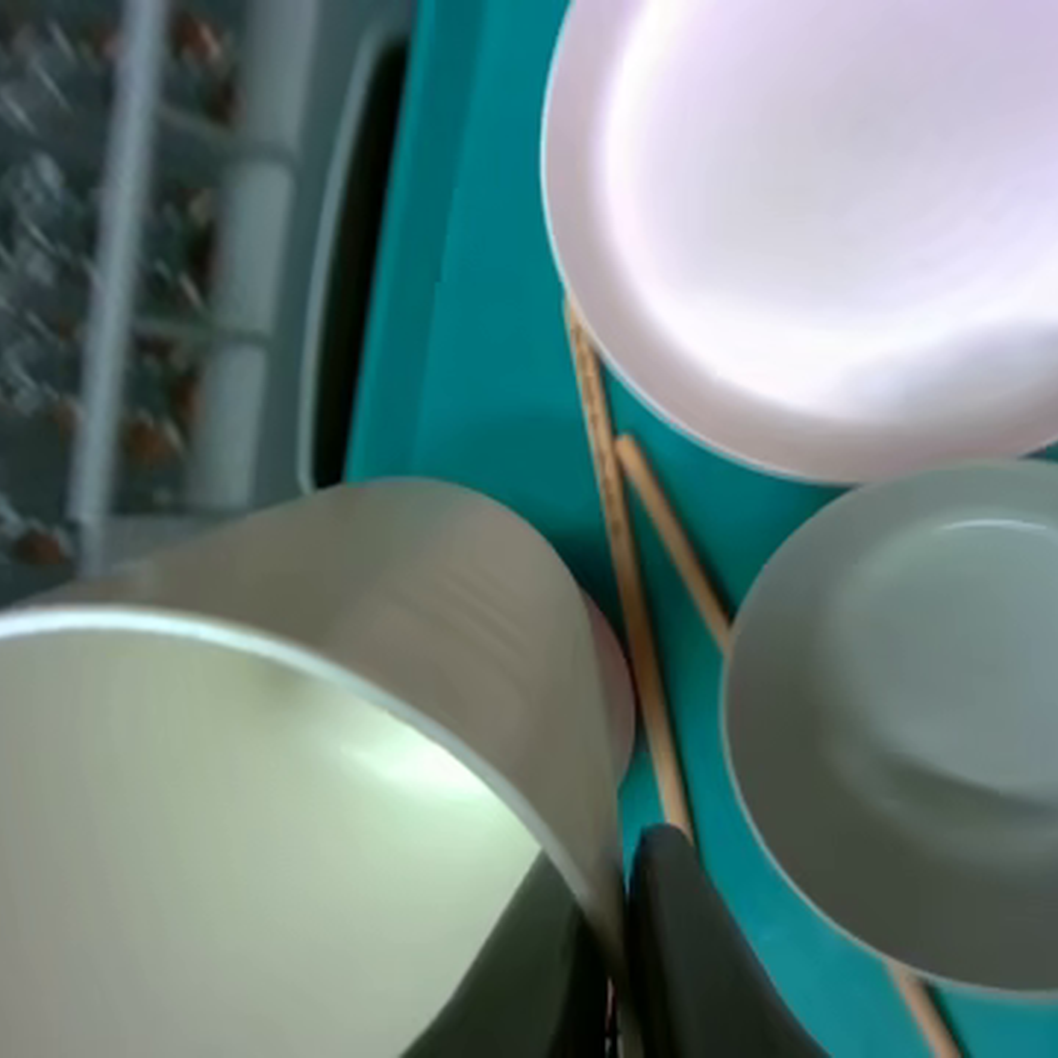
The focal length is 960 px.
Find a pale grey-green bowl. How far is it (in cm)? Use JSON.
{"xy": [1018, 706], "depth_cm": 24.7}
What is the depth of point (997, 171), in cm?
24.1
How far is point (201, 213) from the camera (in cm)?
26.1
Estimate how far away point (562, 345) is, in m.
0.296
